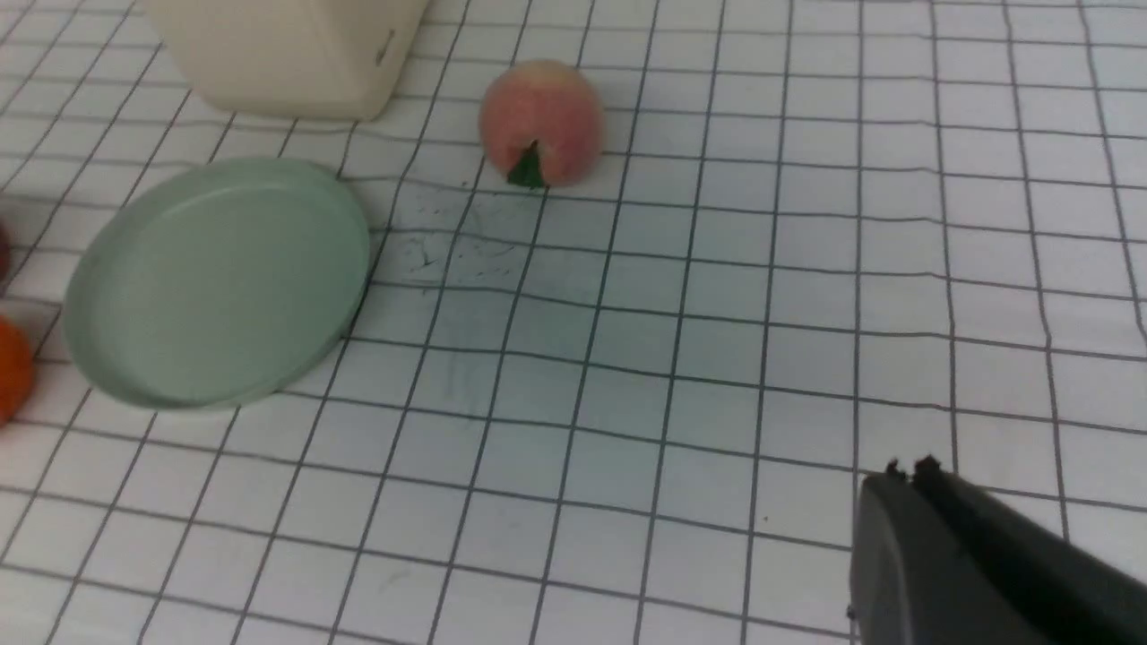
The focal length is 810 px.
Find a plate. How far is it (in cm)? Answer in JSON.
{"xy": [216, 281], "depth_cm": 51.4}
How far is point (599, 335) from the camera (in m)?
0.463
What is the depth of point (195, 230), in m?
0.538
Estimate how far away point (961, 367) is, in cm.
42.6
